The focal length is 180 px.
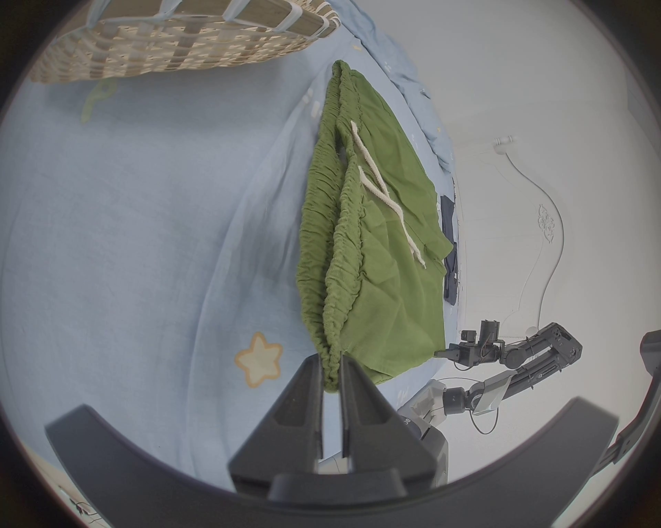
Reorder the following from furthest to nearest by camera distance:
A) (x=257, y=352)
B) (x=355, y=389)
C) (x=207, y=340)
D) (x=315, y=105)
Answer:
1. (x=315, y=105)
2. (x=257, y=352)
3. (x=207, y=340)
4. (x=355, y=389)

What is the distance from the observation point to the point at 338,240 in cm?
10.8

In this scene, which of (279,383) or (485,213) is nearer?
(279,383)

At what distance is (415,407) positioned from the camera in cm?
31.3

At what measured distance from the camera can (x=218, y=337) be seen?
9.3cm

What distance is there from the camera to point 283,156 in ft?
0.424

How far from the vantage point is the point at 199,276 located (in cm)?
8.7

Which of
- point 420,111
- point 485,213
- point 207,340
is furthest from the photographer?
point 485,213

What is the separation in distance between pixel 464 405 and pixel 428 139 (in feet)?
3.244

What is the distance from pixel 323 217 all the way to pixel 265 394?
0.137 metres

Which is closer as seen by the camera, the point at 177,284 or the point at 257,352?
the point at 177,284

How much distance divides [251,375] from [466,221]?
4.145 feet

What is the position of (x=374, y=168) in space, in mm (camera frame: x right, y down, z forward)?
(49, -105, 179)

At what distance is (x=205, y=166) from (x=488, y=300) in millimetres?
1149

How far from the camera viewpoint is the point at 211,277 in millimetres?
93

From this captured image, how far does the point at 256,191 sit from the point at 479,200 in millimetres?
1304

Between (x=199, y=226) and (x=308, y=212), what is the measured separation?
71mm

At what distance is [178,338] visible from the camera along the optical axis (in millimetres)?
76

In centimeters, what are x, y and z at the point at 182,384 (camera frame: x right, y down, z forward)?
(-8.6, 7.0, 7.2)

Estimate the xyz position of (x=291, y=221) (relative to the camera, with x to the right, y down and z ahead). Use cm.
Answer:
(-3.0, -3.3, 13.4)

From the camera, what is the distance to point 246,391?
100mm

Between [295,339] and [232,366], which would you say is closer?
[232,366]

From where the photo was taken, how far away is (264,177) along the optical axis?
119 millimetres
